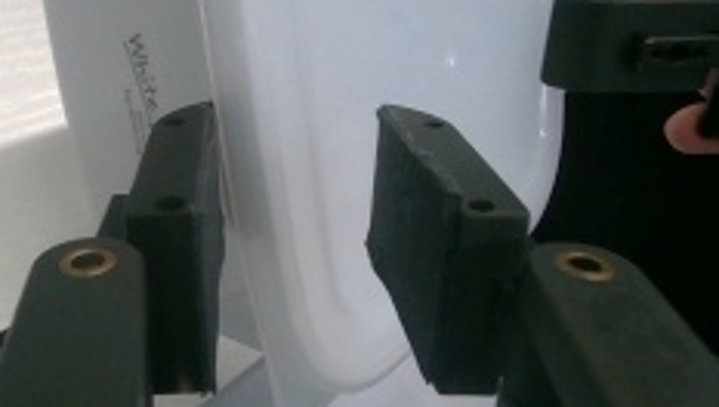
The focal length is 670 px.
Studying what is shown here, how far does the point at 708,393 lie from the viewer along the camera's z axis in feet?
0.20

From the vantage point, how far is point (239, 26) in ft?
0.35

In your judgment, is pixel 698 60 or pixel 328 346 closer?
pixel 328 346

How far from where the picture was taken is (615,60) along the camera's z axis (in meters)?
0.18

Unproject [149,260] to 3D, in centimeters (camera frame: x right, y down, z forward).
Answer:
(-2.4, 0.7, 7.5)

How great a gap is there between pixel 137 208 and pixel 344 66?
73 millimetres

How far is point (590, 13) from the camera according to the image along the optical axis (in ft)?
0.57

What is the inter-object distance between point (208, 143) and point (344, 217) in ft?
0.17

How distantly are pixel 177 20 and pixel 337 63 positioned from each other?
3.4 centimetres

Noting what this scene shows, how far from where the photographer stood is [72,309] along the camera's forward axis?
61 millimetres

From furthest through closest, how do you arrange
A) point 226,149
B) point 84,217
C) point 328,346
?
point 84,217 > point 328,346 > point 226,149

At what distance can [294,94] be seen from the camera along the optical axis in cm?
12.1

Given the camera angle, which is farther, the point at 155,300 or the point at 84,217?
the point at 84,217

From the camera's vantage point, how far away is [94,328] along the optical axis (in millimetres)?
59

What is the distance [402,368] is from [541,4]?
0.32m

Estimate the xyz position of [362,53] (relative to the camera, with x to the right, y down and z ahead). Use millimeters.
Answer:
(0, -32, 144)

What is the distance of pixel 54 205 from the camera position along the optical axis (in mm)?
372

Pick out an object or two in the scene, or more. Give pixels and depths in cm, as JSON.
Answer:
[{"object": "white liner", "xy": [303, 53], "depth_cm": 12.3}, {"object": "container", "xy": [371, 10], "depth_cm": 14.4}]
